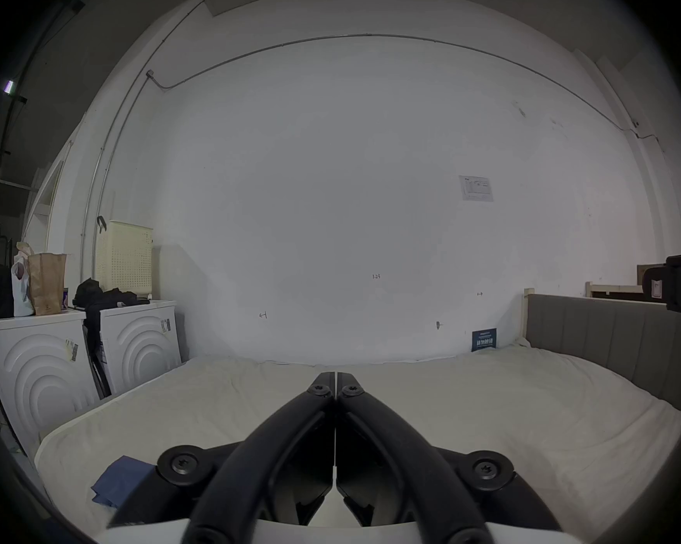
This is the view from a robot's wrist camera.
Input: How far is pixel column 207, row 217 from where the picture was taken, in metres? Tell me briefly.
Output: Relative to the camera, pixel column 207, row 217 sits at a depth of 1.25 m.
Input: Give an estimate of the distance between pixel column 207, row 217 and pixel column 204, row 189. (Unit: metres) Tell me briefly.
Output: The distance of pixel column 207, row 217 from pixel column 204, row 189 is about 0.22 m.
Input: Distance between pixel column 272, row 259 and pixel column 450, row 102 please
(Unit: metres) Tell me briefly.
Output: Taking depth into account, pixel column 272, row 259 and pixel column 450, row 102 are 1.66 m apart.
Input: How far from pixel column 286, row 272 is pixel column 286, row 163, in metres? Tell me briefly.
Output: The 3D distance between pixel column 286, row 163 and pixel column 286, row 272 comes to 0.67 m.
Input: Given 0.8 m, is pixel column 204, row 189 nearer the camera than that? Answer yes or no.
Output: no
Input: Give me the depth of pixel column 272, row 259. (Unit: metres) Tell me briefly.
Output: The z-distance from the camera to pixel column 272, row 259 is 1.20 m.
